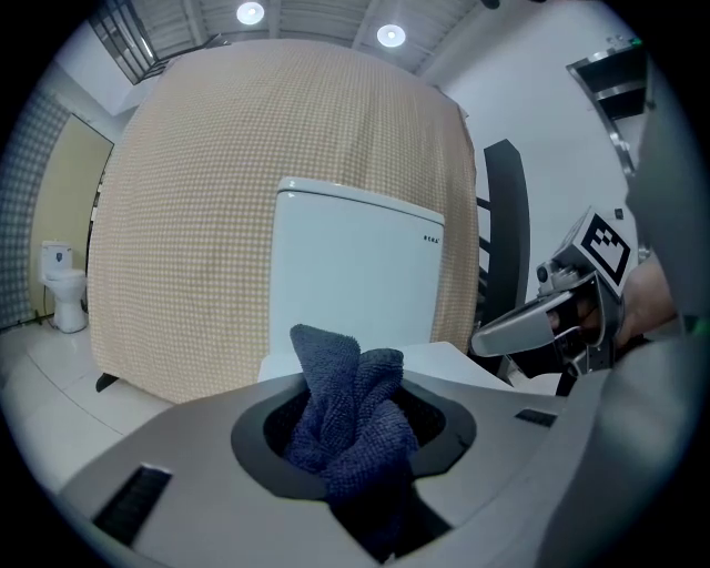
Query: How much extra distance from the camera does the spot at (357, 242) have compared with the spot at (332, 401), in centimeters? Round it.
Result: The front-to-back separation from the spot at (332, 401) back to the spot at (357, 242) is 21 centimetres.
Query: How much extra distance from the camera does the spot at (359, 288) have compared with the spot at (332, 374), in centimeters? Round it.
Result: The front-to-back separation from the spot at (332, 374) back to the spot at (359, 288) is 20 centimetres.
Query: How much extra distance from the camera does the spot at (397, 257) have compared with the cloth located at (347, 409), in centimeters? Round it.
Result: The front-to-back separation from the cloth located at (347, 409) back to the spot at (397, 257) is 23 centimetres.
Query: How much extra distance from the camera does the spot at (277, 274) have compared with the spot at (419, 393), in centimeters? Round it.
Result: The front-to-back separation from the spot at (419, 393) back to the spot at (277, 274) is 19 centimetres.
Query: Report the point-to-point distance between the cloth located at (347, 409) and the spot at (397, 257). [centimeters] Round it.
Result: Measured in 3D, the distance from the cloth located at (347, 409) to the spot at (397, 257) is 27 centimetres.
